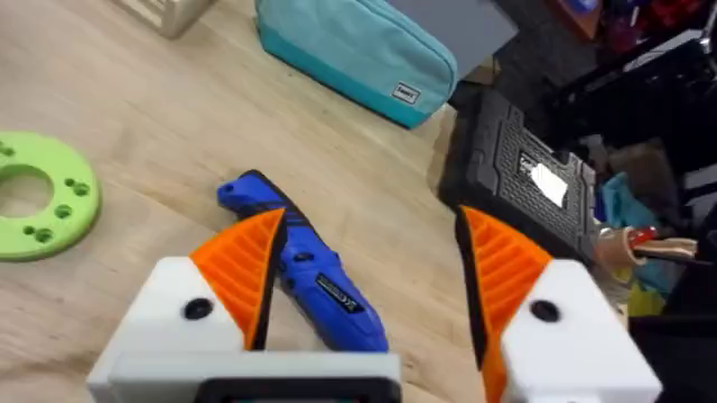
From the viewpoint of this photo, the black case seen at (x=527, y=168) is 20.1 inches away.
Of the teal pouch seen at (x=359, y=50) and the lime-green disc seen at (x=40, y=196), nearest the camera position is the lime-green disc.
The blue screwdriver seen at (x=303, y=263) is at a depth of 13.1 inches.
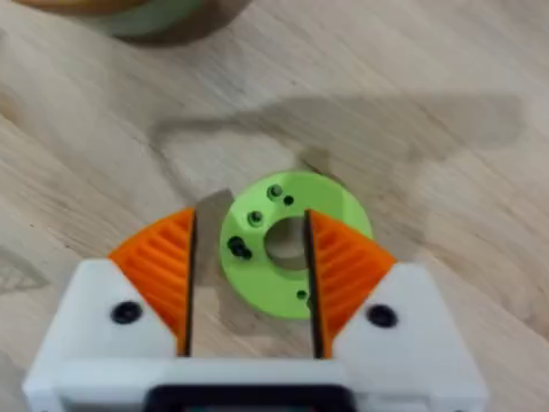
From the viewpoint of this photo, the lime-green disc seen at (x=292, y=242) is 10.3 inches away.
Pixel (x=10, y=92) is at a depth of 10.0 inches.
